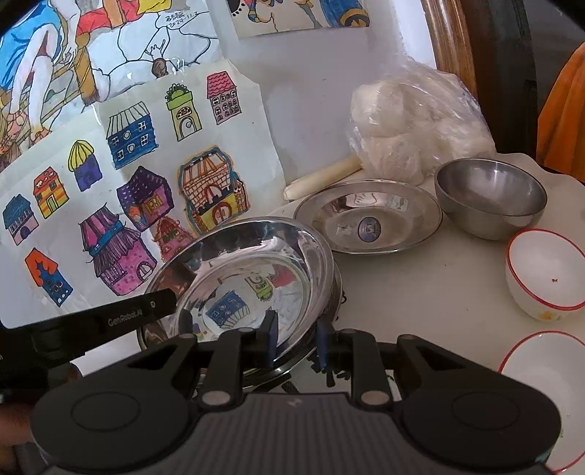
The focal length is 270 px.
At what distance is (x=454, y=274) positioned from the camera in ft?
0.692

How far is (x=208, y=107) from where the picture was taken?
27.6 centimetres

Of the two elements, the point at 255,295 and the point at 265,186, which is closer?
the point at 255,295

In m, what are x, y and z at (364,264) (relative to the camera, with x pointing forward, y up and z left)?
(0.254, -0.011, -0.066)

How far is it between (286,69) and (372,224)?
239 millimetres

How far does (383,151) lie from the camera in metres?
0.311

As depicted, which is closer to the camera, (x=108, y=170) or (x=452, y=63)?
(x=108, y=170)

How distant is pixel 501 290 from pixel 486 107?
1.408 feet

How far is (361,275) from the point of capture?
244mm

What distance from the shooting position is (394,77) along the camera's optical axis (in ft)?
0.877

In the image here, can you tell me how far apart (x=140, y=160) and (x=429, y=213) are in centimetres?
32.7

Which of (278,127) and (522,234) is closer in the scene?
(522,234)

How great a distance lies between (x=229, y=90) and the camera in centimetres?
28.0

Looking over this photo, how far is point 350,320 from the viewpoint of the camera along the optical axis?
21.0 centimetres

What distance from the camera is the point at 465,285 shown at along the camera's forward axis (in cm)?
19.9

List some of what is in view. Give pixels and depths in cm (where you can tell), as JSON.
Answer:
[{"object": "small steel bowl", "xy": [490, 197], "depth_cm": 23.7}, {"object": "white red-rimmed plate", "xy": [545, 391]}, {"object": "shallow steel plate", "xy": [368, 216], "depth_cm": 31.2}, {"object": "white red-rimmed bowl", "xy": [545, 270]}, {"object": "white tube", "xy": [322, 179], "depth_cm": 37.4}]

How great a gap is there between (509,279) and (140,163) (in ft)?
1.225

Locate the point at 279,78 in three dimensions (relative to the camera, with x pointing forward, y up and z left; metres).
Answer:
(0.306, 0.234, 0.022)
